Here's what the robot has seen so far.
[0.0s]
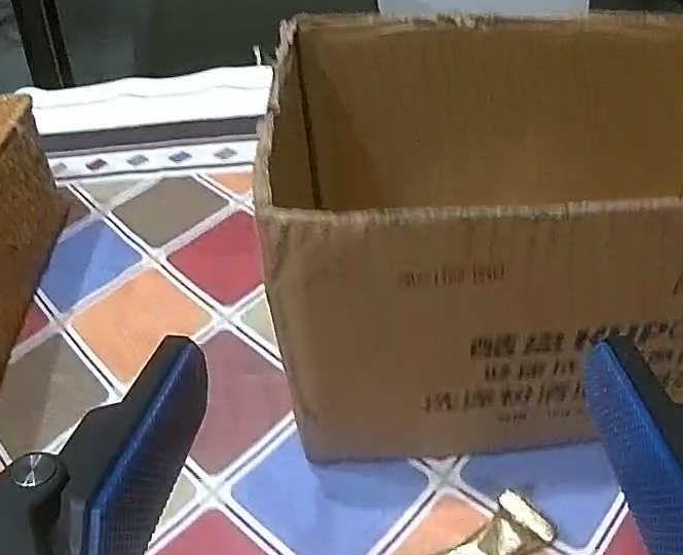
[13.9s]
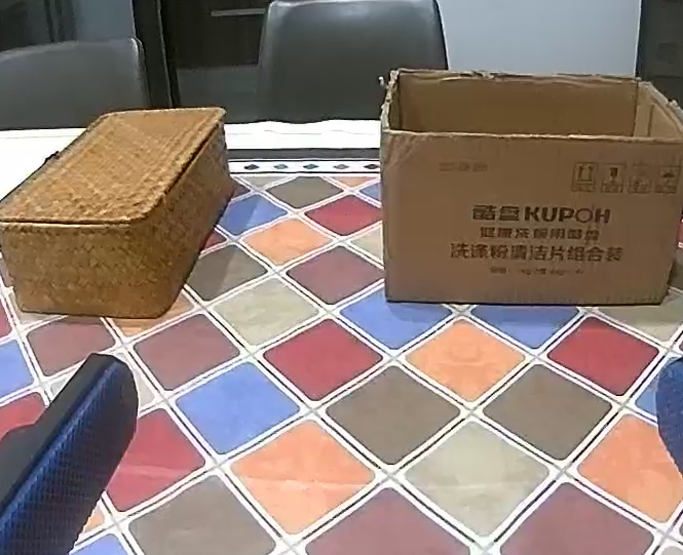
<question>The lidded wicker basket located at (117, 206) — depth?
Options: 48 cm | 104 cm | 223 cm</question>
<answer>48 cm</answer>
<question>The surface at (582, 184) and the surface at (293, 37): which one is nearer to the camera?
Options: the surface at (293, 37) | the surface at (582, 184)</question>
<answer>the surface at (582, 184)</answer>
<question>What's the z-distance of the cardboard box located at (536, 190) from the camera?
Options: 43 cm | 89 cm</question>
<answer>43 cm</answer>
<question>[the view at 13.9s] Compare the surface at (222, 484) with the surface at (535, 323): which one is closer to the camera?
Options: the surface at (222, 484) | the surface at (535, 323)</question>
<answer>the surface at (222, 484)</answer>
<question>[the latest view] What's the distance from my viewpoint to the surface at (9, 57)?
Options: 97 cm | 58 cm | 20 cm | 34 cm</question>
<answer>97 cm</answer>
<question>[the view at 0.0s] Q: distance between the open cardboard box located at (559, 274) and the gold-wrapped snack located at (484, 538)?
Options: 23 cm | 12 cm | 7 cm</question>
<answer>12 cm</answer>
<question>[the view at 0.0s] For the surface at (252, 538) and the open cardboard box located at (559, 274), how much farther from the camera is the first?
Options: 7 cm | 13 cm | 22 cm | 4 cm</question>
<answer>7 cm</answer>
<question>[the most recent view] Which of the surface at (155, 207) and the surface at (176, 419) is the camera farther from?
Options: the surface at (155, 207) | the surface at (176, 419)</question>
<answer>the surface at (155, 207)</answer>
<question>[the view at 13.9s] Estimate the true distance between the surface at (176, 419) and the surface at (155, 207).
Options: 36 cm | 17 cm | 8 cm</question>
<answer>17 cm</answer>
